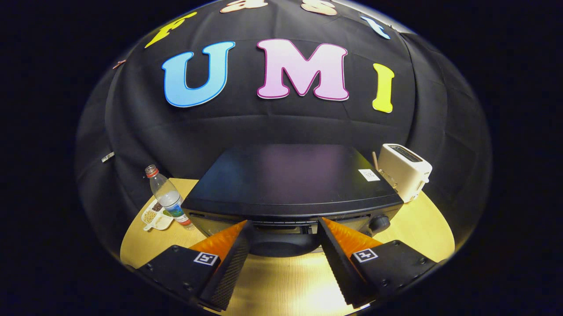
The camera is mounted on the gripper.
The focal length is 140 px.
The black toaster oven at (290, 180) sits 22 centimetres from the camera.
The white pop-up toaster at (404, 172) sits 34 centimetres from the camera.
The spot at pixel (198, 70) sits 36 centimetres from the camera.
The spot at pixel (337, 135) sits 56 centimetres from the camera.
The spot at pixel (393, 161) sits 39 centimetres from the camera.
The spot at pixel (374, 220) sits 16 centimetres from the camera.
